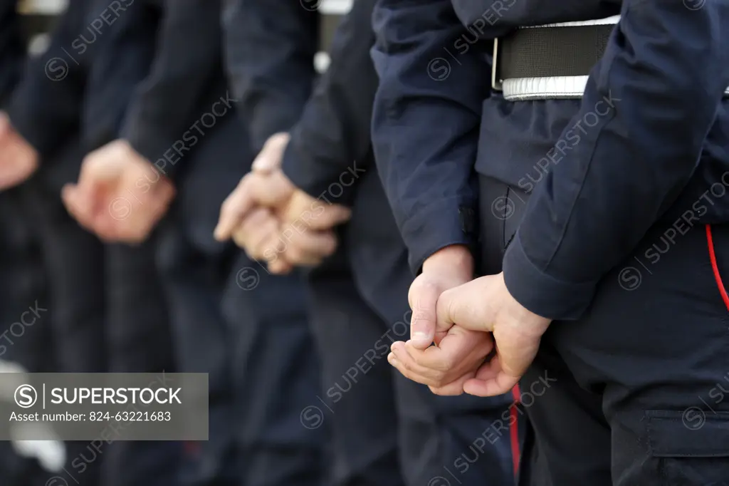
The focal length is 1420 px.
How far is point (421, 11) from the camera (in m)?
2.103
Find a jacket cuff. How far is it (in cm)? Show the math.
Location: (543, 286)
Edge pixels: (504, 262), (583, 312)
Apparent size = sqrt((583 - 504)^2 + (312 - 262)^2) = 93 px
Real size: about 11.5 cm
Depth = focal length * real size / apparent size = 1420 * 11.5 / 93 = 175.6 cm
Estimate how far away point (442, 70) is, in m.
2.080
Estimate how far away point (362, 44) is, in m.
2.562
